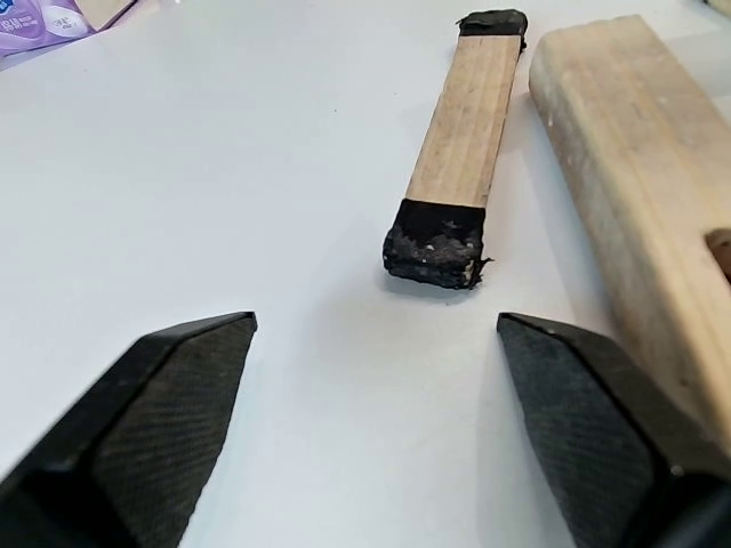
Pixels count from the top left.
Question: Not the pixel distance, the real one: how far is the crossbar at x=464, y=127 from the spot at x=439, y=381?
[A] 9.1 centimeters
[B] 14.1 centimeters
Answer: [A] 9.1 centimeters

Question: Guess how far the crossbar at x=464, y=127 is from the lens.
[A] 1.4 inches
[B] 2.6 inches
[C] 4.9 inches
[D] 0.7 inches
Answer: [C] 4.9 inches

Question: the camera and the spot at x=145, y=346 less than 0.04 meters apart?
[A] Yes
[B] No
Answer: [B] No

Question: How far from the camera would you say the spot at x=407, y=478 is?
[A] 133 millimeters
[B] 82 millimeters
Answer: [B] 82 millimeters

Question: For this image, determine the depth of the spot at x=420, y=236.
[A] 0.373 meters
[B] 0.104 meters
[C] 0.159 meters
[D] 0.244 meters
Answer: [B] 0.104 meters

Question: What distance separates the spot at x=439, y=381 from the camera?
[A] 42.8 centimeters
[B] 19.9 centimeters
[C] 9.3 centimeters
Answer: [C] 9.3 centimeters

